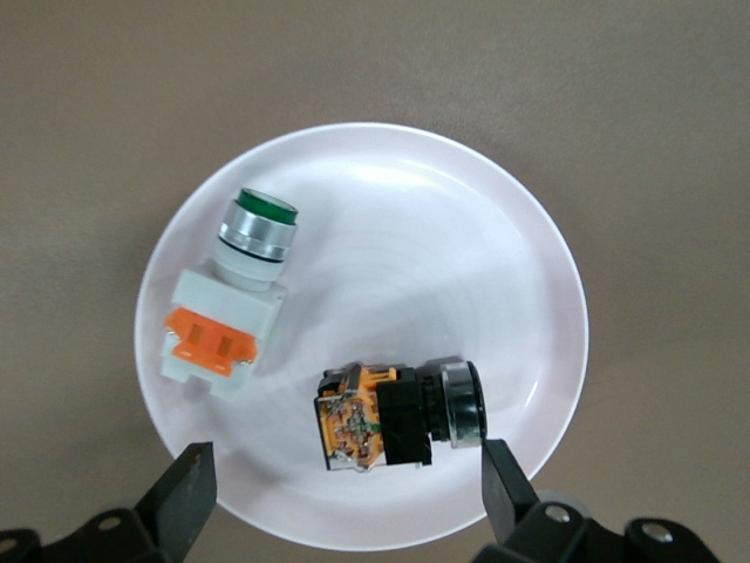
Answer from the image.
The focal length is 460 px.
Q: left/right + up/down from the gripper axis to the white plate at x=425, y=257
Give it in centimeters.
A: right by 3.2cm; up by 6.7cm
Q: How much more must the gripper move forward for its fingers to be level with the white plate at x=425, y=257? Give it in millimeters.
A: 38mm
